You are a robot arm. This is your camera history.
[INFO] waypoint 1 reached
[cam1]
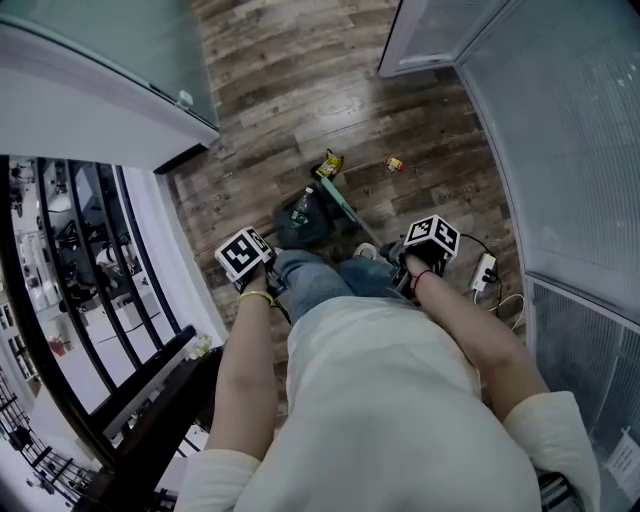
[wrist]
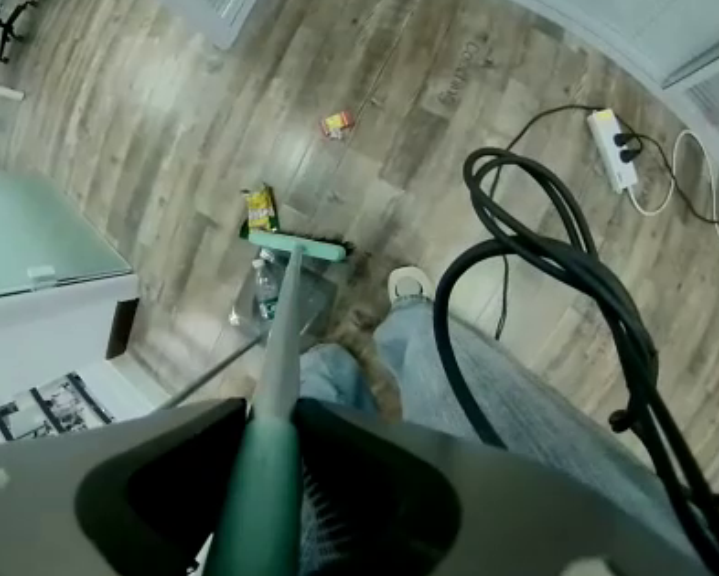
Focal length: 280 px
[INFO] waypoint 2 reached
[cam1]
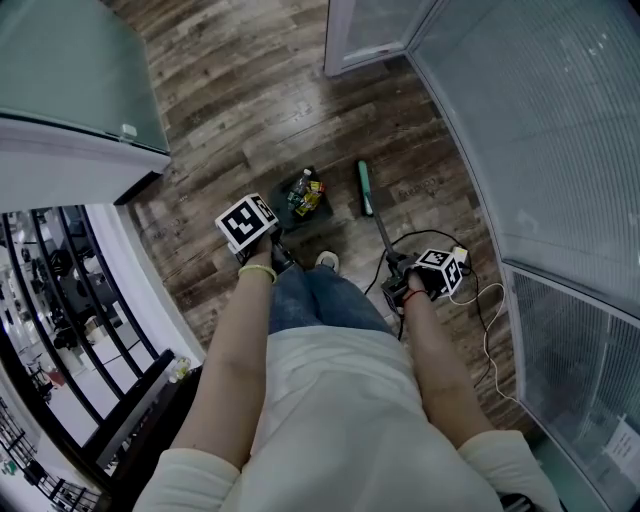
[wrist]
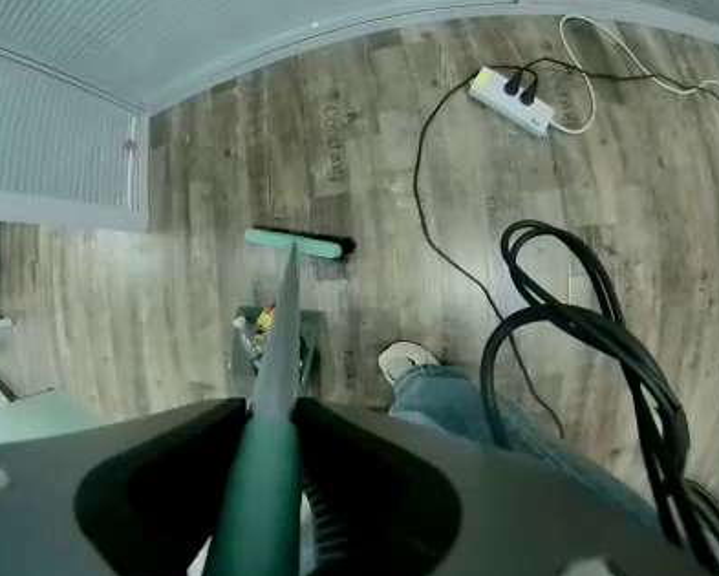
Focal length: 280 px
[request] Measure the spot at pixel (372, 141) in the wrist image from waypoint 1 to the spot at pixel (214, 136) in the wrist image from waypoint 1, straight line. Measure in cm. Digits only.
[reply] 51.0
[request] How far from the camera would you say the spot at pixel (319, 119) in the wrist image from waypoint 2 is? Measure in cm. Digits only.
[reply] 68.9
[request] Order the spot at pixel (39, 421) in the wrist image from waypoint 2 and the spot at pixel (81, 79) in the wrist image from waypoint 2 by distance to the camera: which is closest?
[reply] spot at pixel (81, 79) in the wrist image from waypoint 2
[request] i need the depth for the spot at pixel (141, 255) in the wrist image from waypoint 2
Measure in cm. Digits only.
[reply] 81.4
